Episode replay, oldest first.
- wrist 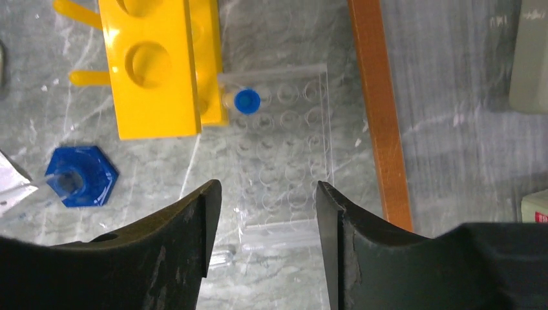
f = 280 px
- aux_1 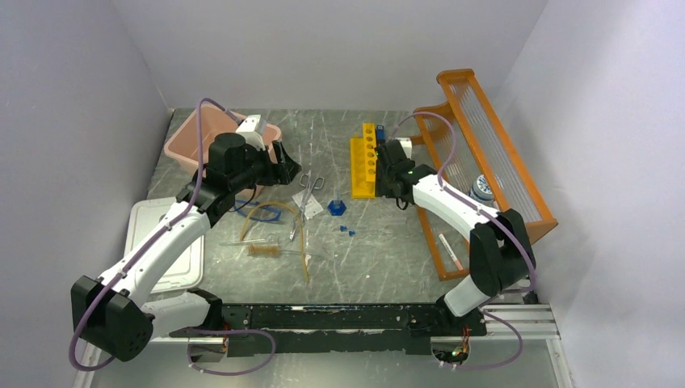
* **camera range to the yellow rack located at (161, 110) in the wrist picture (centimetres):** 13
